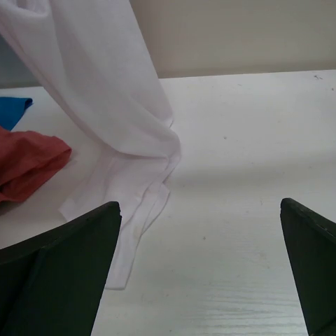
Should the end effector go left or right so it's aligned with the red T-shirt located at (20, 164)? The answer is left.
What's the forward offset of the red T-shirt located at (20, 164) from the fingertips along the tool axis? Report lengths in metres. About 0.149 m.
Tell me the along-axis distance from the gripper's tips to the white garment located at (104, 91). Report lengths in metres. That'd be 0.133 m.
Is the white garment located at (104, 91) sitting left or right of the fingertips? The white garment located at (104, 91)? left.
